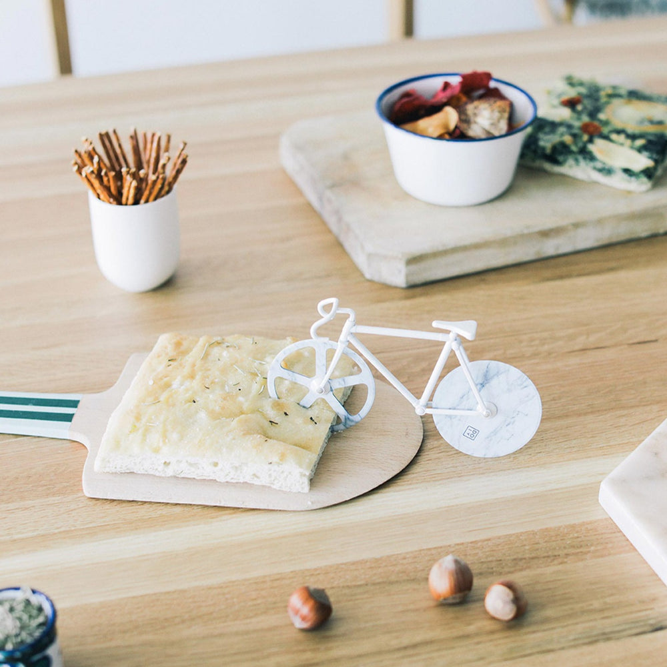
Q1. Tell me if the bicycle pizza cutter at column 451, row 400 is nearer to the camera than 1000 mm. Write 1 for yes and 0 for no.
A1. 1

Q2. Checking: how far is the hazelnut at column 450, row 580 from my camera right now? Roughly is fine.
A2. The hazelnut at column 450, row 580 sits 708 mm from the camera.

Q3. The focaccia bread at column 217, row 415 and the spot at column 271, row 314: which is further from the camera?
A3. Of the focaccia bread at column 217, row 415 and the spot at column 271, row 314, the one with the larger depth is the spot at column 271, row 314.

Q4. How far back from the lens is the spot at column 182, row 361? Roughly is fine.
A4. The spot at column 182, row 361 appears at a camera distance of 827 mm.

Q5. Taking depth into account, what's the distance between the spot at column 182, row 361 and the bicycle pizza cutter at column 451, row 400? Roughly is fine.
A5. The estimated distance from the bicycle pizza cutter at column 451, row 400 to the spot at column 182, row 361 is 176 mm.

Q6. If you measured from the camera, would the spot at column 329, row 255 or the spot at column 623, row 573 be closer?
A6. Between the spot at column 329, row 255 and the spot at column 623, row 573, the one more in the foreground is the spot at column 623, row 573.

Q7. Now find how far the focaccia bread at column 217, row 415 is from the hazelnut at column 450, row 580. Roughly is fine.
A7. As the crow flies, the hazelnut at column 450, row 580 to the focaccia bread at column 217, row 415 is 180 mm.

